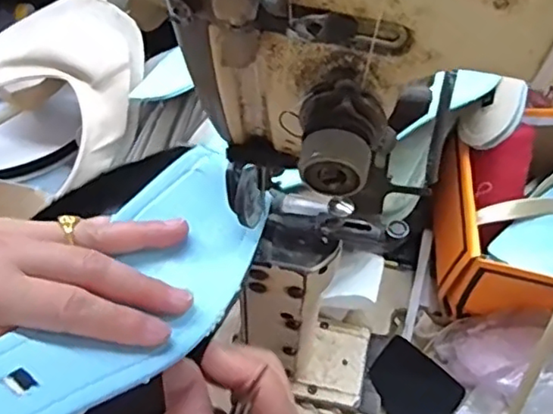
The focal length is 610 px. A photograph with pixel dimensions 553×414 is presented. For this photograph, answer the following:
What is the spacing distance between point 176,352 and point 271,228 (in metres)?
0.088

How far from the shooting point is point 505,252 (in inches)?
17.74

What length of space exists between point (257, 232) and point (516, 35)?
0.594ft

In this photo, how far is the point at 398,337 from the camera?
483 mm

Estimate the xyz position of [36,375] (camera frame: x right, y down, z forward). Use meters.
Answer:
(-0.092, 0.065, 0.231)

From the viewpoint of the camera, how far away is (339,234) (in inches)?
12.14

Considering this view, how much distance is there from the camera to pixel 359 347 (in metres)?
0.460

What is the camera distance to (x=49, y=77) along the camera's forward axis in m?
0.509

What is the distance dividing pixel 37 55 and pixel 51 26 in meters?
0.029

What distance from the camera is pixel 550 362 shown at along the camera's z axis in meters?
0.429

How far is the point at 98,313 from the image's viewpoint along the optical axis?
253 millimetres

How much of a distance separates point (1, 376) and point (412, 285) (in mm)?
348

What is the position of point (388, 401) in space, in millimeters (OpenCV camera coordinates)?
(83, 146, 457)

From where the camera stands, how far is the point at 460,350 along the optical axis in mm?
454

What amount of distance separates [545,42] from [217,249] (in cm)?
19.4

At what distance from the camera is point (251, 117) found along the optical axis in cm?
23.2

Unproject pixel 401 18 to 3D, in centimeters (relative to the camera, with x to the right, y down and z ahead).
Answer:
(3.4, -5.1, 16.4)
